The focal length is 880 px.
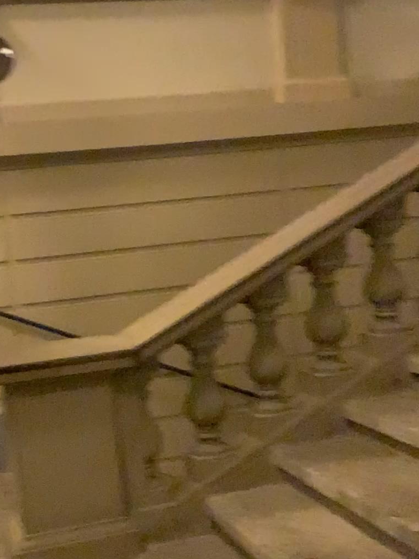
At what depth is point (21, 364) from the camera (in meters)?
3.29

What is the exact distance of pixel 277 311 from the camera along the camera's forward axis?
3.75m

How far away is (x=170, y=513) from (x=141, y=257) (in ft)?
3.49

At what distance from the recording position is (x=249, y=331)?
12.2ft

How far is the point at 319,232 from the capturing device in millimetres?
3764

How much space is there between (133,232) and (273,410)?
37.7 inches

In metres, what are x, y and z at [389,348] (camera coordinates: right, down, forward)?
(0.79, 0.30, 3.92)

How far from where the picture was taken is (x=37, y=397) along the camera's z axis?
3303 millimetres

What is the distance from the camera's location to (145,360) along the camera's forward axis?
3.49 meters

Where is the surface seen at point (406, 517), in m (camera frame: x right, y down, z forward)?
(0.62, 0.75, 2.83)

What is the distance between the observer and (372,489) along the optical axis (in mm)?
3105

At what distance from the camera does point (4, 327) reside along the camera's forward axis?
142 inches

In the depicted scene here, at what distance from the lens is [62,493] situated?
3368 millimetres

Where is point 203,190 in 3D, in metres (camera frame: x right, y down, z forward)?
(-0.03, -0.37, 3.73)
